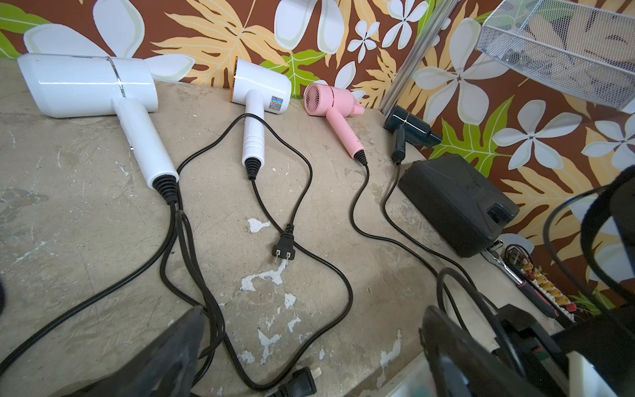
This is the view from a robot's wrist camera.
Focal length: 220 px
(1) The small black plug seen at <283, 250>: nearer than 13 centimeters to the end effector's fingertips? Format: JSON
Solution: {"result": false}
